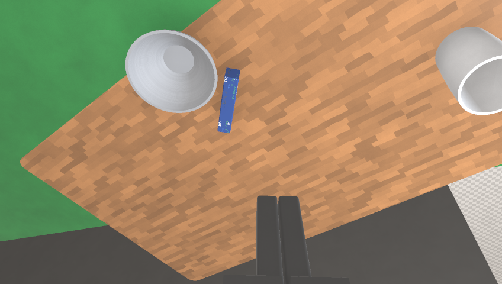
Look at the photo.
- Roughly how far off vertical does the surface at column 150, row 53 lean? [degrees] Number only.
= 45
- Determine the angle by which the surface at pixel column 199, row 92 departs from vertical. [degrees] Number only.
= 37
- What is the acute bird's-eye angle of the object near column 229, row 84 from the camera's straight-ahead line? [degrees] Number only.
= 5
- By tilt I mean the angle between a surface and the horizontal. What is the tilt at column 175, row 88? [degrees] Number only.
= 46
